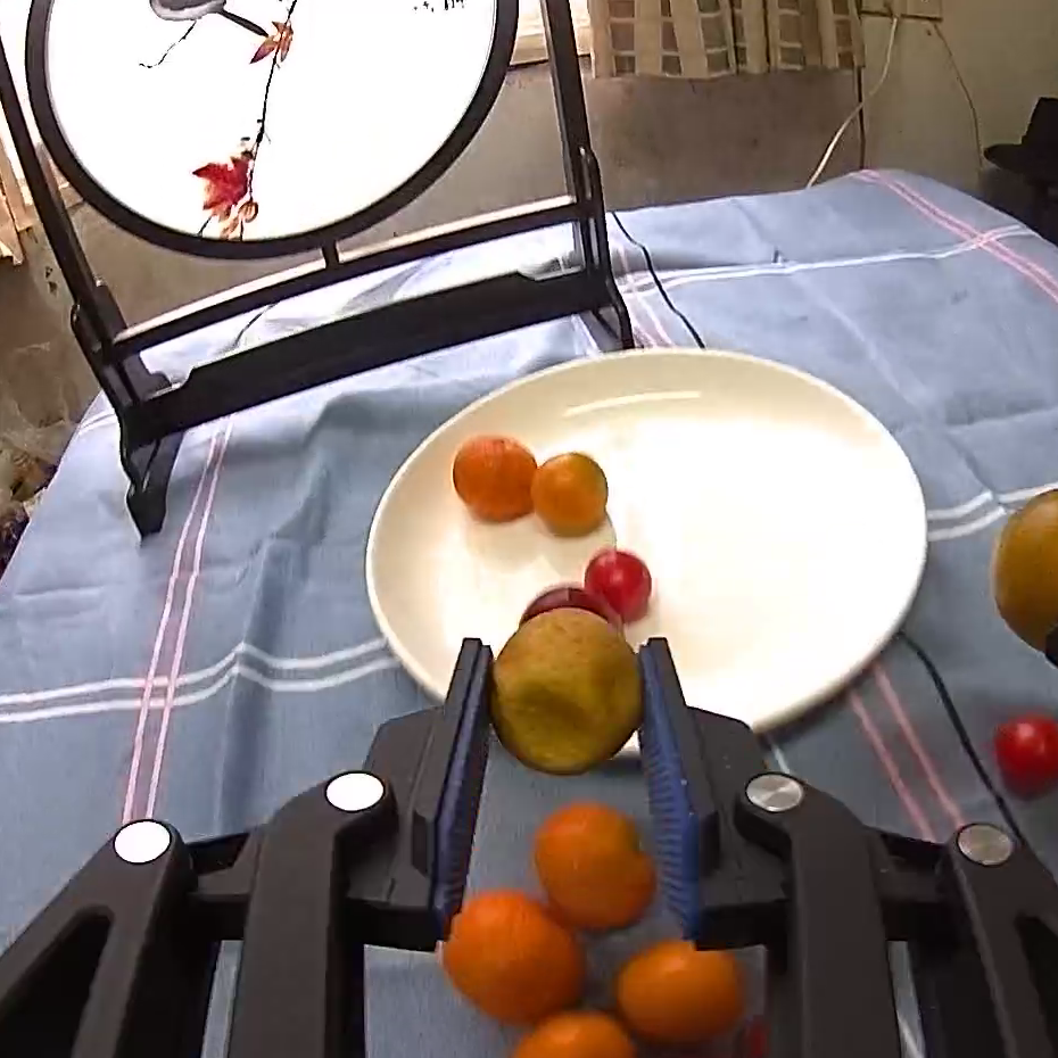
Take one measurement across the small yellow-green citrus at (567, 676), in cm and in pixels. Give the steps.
Real size ≈ 2.8 cm
Endpoints: (567, 608), (567, 774)
Apparent size = 774 − 608 = 166 px
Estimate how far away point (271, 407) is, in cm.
48.1
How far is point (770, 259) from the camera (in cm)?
56.7
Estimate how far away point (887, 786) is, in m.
0.222
